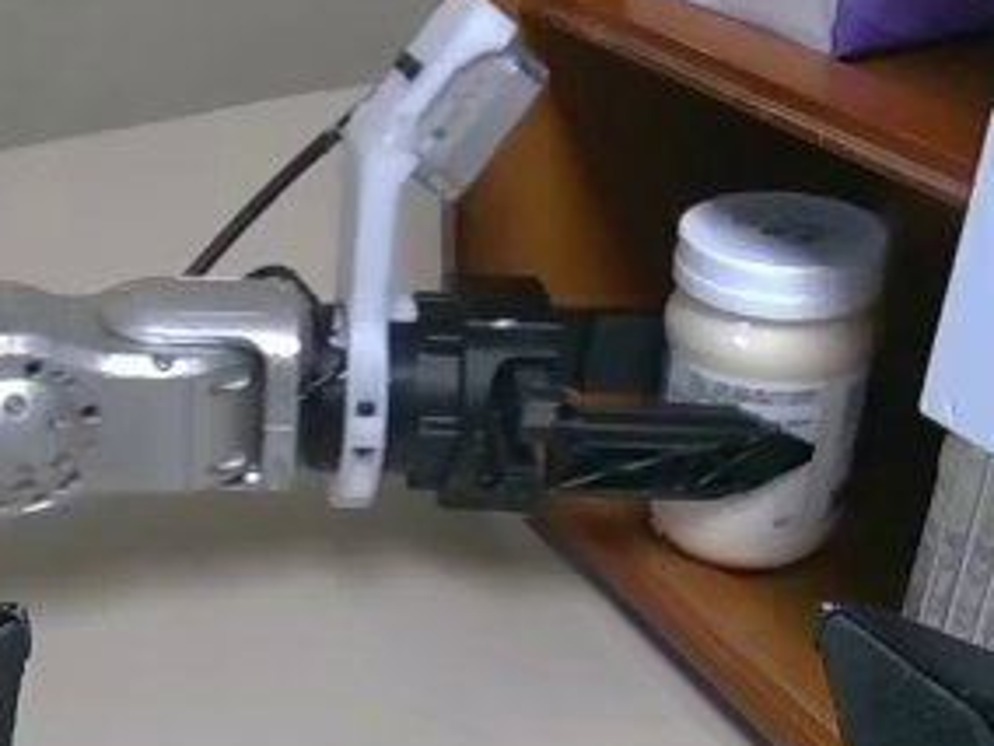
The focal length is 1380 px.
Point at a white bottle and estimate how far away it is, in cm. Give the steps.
Position in the image: (782, 274)
Edge pixels: (670, 367), (861, 393)
Size in pixels = sqrt((861 - 670)**2 + (393 - 367)**2) = 193 px
Physical size ~ 4.8 cm
Distance = focal length * physical size / size in pixels = 1380 * 4.8 / 193 = 34.3 cm
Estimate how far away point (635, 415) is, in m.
0.35
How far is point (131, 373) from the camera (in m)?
0.33
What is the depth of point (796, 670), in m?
0.36
